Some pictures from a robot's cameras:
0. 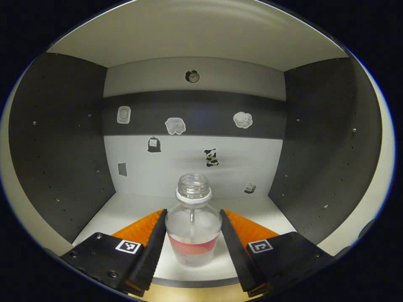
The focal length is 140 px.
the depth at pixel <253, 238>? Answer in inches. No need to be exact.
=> 3
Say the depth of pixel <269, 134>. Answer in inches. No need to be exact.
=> 12
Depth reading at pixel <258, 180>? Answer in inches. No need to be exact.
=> 14
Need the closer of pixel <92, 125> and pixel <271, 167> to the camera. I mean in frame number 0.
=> pixel <92, 125>
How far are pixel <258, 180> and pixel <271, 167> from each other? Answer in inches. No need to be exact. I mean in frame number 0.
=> 2
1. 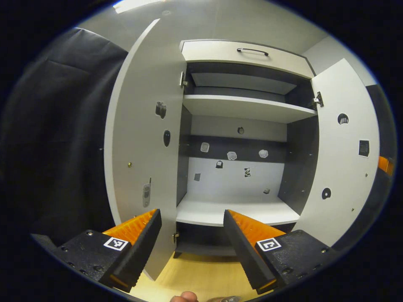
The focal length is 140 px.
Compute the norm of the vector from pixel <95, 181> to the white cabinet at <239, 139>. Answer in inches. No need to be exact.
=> 29
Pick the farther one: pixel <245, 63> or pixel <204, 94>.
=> pixel <204, 94>
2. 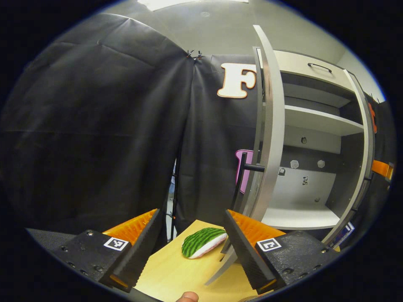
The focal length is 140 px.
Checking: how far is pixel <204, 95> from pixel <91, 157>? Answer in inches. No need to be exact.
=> 29
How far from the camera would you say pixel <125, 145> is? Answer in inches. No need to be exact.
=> 18
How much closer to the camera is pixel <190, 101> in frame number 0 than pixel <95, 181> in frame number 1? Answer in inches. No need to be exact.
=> 8
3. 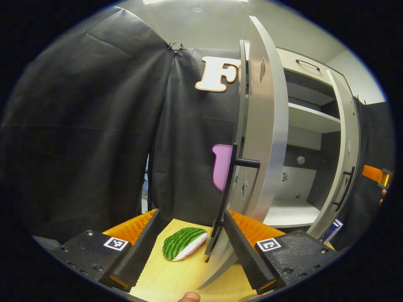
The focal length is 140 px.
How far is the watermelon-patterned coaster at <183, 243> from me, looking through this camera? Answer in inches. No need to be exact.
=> 16
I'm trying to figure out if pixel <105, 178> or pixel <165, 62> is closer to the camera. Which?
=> pixel <105, 178>
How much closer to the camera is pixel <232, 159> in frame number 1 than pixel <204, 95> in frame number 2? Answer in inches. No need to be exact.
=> 6
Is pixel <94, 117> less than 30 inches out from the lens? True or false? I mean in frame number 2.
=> True
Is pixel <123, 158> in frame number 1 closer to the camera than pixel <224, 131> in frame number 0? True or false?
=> True
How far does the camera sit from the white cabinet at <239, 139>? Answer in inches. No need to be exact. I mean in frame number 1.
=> 24
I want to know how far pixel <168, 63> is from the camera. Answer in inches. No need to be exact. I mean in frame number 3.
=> 27
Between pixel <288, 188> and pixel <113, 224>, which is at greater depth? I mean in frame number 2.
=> pixel <288, 188>
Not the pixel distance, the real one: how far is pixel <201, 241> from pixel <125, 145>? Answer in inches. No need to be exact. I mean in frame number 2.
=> 21
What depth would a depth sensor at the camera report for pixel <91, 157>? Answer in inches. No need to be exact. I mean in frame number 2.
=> 13
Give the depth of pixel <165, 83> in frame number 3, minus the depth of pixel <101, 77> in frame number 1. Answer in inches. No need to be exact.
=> 9
